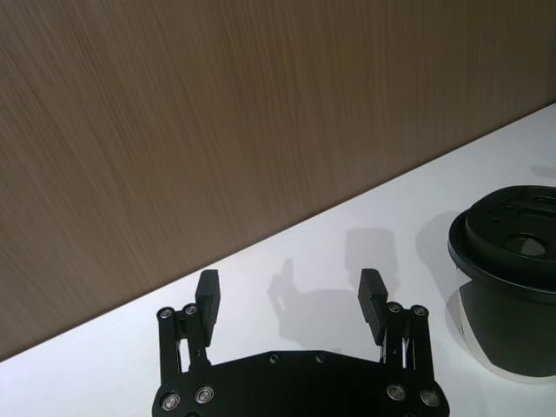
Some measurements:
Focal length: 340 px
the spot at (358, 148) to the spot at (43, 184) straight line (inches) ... 14.0
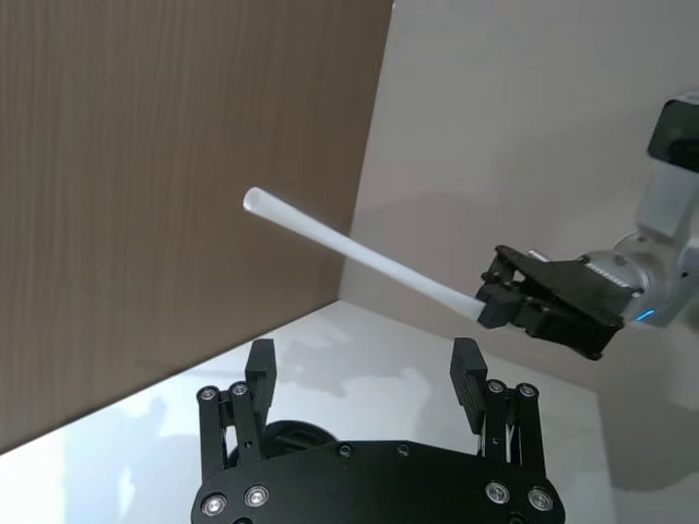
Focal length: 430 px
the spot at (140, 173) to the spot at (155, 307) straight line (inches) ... 6.2
